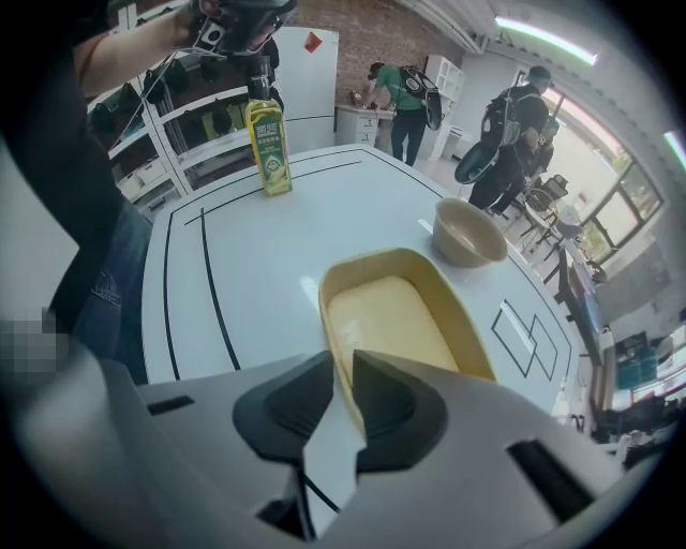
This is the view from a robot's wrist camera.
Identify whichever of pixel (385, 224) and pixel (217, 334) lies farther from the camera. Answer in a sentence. Seen from the camera, of pixel (385, 224) and pixel (217, 334) the further one is pixel (385, 224).
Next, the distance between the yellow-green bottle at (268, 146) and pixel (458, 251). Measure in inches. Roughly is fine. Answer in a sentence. The direct distance between the yellow-green bottle at (268, 146) and pixel (458, 251) works out to 11 inches.
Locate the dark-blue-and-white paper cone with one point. This photo doesn't show any dark-blue-and-white paper cone.
